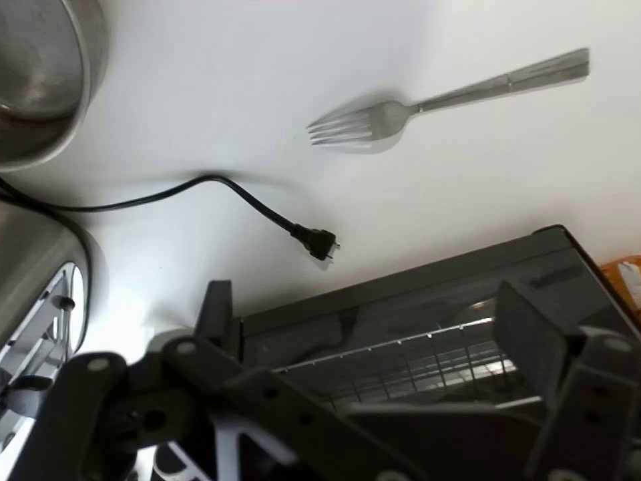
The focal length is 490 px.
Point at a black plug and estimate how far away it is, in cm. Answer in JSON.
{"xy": [317, 242], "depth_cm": 44.2}
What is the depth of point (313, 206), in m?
0.436
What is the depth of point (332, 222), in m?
0.444
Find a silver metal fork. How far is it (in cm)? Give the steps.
Location: (430, 105)
Edges: (310, 139), (589, 65)
Span in pixels = √((589 - 310)² + (139 - 65)²) = 289 px
True span ≈ 21.2 cm
Distance = focal length · true span / span in pixels = 490 · 21.2 / 289 = 35.9 cm
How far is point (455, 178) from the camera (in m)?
0.415
